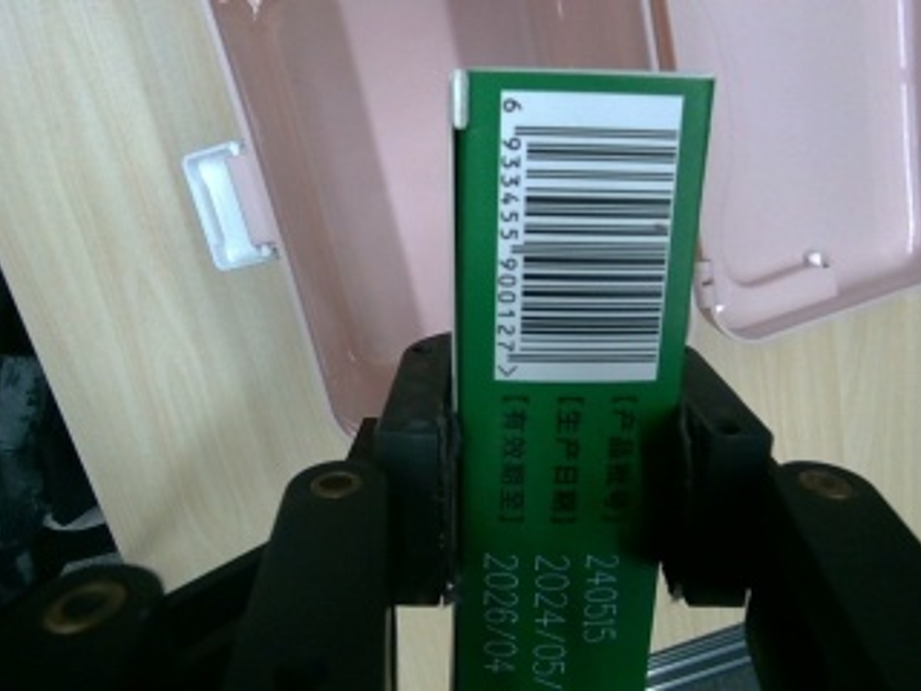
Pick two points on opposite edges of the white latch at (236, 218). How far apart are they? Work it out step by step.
Actual size ≈ 4.6 cm
Edges: (212, 146), (252, 264)
Size in pixels = √((252 − 212)² + (264 − 146)²) = 125 px
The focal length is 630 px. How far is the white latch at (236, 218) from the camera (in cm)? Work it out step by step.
Depth = focal length × actual size / size in pixels = 630 × 4.6 / 125 = 23.2 cm
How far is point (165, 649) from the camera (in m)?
0.060
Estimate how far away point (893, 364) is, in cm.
44.0
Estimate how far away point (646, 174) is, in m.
0.072
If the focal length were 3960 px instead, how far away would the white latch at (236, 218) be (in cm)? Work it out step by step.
Depth = focal length × actual size / size in pixels = 3960 × 4.6 / 125 = 145.7 cm
